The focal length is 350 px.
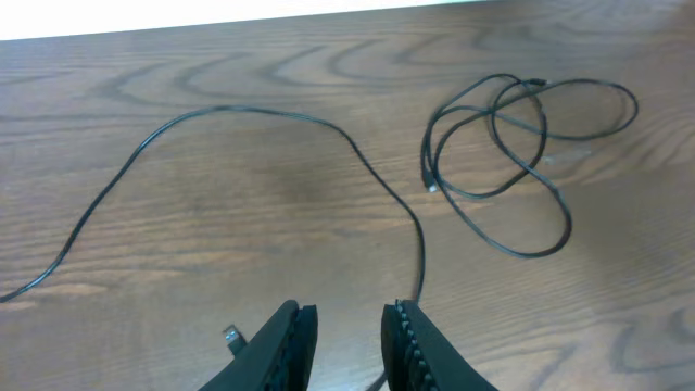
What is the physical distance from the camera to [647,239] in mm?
462

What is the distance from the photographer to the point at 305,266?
15.48 inches

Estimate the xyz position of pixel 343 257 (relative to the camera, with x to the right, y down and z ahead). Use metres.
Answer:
(-0.007, 0.071, 0.402)

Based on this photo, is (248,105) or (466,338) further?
(248,105)

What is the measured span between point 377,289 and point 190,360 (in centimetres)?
20.2

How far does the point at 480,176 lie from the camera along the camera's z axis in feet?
1.530

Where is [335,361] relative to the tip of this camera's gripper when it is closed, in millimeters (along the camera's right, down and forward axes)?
(-15, 136, 266)

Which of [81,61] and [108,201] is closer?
[108,201]

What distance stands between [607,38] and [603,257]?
405 mm

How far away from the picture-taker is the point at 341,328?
1.227 ft

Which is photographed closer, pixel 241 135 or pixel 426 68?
pixel 241 135

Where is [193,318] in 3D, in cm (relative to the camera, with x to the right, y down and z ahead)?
(-16.0, 12.6, 35.9)

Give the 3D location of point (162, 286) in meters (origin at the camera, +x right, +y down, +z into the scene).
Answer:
(-0.197, 0.095, 0.367)

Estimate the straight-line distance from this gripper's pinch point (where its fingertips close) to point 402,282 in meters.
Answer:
0.318

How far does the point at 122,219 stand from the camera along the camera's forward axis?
0.387m

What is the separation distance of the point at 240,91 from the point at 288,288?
10.48 inches

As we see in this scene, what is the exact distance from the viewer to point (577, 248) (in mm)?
444

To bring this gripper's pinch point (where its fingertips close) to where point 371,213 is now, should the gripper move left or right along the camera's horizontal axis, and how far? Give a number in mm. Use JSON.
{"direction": "right", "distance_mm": 27}

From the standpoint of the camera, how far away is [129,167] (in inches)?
16.18

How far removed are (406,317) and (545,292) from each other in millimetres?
410

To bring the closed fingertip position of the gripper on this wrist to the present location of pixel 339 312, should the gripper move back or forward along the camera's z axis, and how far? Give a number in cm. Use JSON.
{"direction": "forward", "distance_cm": 28.5}

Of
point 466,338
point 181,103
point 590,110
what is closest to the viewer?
point 466,338

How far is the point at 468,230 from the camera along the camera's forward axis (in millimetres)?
435

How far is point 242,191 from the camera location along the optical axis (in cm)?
41.7

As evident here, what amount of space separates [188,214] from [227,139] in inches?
4.13

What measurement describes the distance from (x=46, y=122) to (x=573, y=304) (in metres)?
0.668

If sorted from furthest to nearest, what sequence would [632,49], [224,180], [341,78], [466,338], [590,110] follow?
1. [632,49]
2. [590,110]
3. [341,78]
4. [224,180]
5. [466,338]
